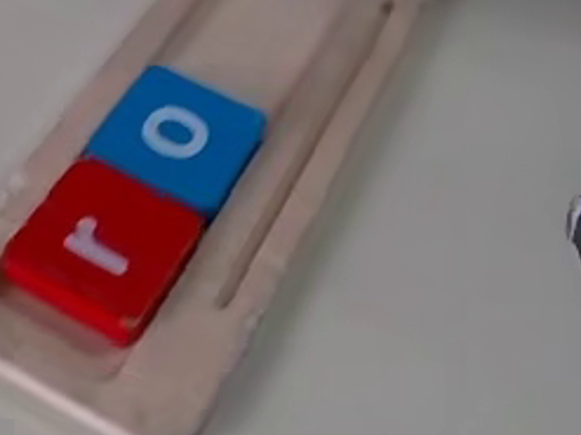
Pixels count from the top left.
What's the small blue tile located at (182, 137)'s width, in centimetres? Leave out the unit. 3.0
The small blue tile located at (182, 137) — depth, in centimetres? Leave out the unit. 20.1
